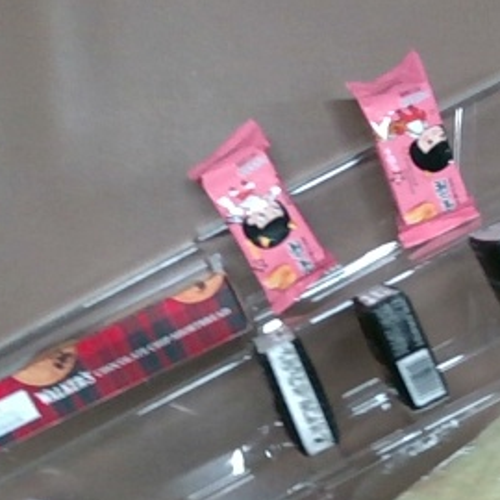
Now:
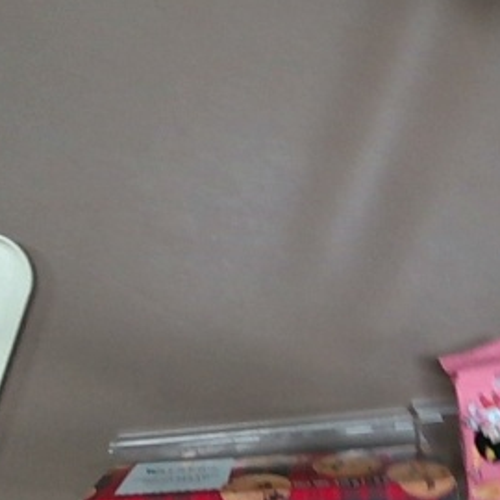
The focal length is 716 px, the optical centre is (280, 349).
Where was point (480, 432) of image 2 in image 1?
[246, 223]
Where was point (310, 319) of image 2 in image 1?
[64, 190]
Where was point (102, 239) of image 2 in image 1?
out of view
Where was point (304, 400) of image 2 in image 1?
[94, 270]
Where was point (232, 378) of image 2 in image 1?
[17, 277]
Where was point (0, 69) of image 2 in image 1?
out of view
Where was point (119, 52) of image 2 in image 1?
out of view
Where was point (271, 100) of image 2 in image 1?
out of view
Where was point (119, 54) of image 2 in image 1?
out of view
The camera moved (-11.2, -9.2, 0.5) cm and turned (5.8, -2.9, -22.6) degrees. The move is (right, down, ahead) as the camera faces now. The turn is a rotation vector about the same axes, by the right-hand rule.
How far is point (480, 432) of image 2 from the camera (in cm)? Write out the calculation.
Same point in image 1: (246, 223)
Lens distortion: small
With the camera's turn undone = (246, 223) rotated by (-5.8, 2.9, 22.6) degrees = (318, 298)
Parallax in x = 318 - 480 = -162 px
Pixels from centre = 318 - 280 = 38 px
Depth = (focal length × move right - pixels from centre × move ahead) / parallax = (716 × (-11.2) - 38 × 0.5) / (-162) = (-8019.2 - 19) / (-162) = -8038.2 / (-162) = 49.6 cm
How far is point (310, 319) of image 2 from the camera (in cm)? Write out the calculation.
Same point in image 1: (64, 190)
Lens distortion: small
With the camera's turn undone = (64, 190) rotated by (-5.8, 2.9, 22.6) degrees = (167, 203)
Parallax in x = 167 - 310 = -143 px
Pixels from centre = 167 - 280 = -113 px
Depth = (focal length × move right - pixels from centre × move ahead) / parallax = (716 × (-11.2) - (-113) × 0.5) / (-143) = (-8019.2 - (-56.5)) / (-143) = -7962.7 / (-143) = 55.7 cm
